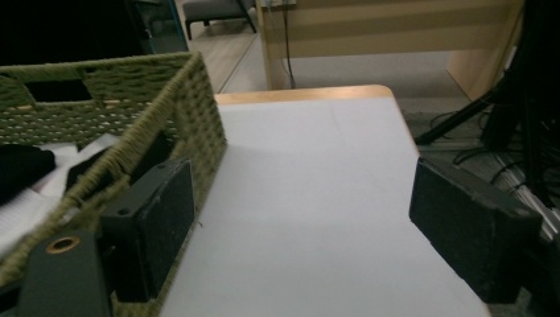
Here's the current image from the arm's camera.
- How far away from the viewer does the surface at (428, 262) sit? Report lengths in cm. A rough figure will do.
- 21 cm
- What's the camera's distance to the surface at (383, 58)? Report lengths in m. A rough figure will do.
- 2.22 m
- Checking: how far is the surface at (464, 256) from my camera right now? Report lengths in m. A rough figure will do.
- 0.07 m
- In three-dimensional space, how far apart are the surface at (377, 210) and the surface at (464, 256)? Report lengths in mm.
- 187 mm
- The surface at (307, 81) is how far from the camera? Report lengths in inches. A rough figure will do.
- 82 in
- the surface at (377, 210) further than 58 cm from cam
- No
